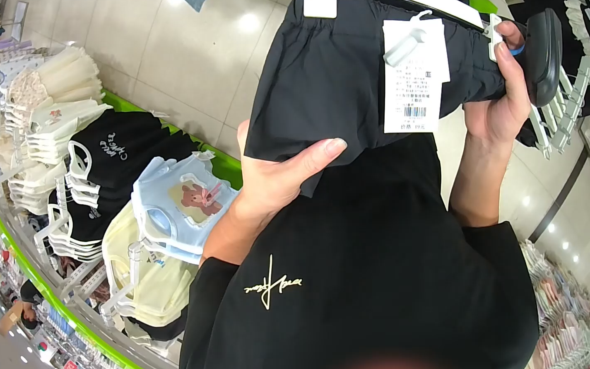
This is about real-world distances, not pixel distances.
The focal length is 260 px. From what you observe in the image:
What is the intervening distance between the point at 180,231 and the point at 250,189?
64.7 centimetres

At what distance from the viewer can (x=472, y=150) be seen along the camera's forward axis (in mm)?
270

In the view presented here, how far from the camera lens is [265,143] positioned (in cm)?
20.6

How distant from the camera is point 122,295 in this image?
65.6cm

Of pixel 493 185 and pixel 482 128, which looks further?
pixel 493 185

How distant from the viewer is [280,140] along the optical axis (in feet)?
0.692

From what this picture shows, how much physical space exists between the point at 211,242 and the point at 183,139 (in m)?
0.900

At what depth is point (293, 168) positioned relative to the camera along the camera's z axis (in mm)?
222

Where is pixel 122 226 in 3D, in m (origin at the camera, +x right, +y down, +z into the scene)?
(-0.609, 0.160, 0.745)

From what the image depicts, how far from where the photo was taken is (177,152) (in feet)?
3.420

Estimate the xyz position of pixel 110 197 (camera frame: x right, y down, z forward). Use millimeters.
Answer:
(-712, 62, 800)

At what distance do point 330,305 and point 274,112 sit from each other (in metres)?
0.174

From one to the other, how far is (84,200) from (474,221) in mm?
1207

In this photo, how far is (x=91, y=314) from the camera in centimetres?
65.8

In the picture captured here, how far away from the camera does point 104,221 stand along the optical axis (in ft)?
2.677

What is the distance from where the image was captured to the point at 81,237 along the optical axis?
775mm

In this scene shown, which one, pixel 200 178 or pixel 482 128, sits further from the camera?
pixel 200 178

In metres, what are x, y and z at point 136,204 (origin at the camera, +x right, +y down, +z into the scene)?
(-0.533, 0.074, 0.737)

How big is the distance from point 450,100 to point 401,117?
2.10 inches

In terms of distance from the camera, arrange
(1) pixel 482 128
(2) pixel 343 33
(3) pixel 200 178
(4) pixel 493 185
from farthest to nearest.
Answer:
(3) pixel 200 178 > (4) pixel 493 185 > (1) pixel 482 128 > (2) pixel 343 33

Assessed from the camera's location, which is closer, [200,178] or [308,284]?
[308,284]

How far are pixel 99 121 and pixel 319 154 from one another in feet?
3.701

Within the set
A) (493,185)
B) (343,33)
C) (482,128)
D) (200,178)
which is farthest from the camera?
(200,178)
